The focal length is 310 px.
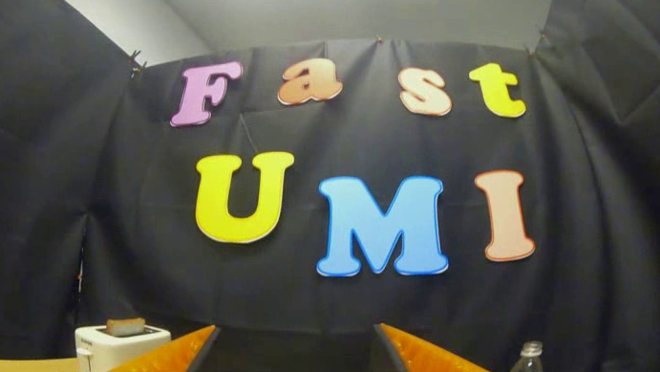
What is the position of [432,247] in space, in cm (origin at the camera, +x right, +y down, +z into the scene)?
(28.0, 18.5, 80.5)

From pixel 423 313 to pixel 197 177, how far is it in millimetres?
865

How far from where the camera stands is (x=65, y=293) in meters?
0.80

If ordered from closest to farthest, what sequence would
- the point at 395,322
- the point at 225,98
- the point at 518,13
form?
the point at 395,322 → the point at 225,98 → the point at 518,13

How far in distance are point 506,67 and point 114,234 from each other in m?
1.69

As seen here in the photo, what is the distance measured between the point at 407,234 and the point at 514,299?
0.39 meters

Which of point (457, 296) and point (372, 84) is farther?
point (372, 84)

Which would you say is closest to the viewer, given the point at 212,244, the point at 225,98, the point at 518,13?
the point at 212,244

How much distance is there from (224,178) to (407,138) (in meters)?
0.60

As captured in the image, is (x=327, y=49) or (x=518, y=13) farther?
(x=518, y=13)

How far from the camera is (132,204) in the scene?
3.267 ft

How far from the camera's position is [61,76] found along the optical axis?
851 millimetres

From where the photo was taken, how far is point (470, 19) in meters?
1.90

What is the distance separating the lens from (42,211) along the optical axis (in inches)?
30.46

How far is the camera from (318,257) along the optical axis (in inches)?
32.97

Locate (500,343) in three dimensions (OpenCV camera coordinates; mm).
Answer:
(492, 485, 672)

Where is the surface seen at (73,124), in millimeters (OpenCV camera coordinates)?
(-1044, -319, 949)

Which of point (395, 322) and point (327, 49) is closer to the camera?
point (395, 322)

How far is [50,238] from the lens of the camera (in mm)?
792

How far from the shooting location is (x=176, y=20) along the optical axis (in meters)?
2.07

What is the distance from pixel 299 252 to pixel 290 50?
36.36 inches

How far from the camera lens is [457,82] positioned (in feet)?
3.33

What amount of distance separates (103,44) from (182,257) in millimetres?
1253
